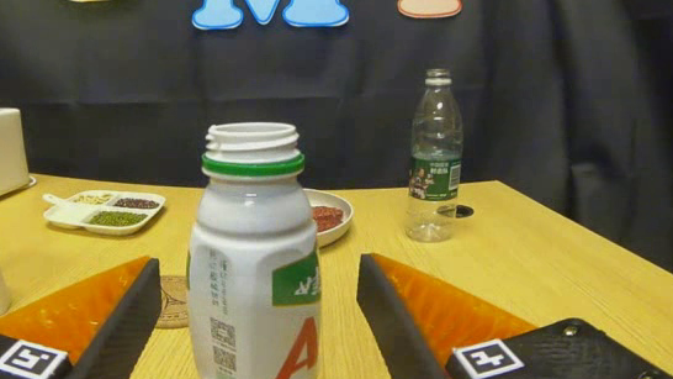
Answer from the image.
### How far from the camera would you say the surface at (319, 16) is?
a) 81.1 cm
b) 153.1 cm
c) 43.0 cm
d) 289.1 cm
a

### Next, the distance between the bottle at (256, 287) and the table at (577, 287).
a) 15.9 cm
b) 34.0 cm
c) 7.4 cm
b

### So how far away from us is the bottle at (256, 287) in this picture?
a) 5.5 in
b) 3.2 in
a

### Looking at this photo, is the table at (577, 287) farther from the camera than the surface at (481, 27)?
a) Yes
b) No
b

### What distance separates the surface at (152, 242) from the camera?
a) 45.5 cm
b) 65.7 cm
a

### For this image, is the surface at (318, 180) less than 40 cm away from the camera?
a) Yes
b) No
b

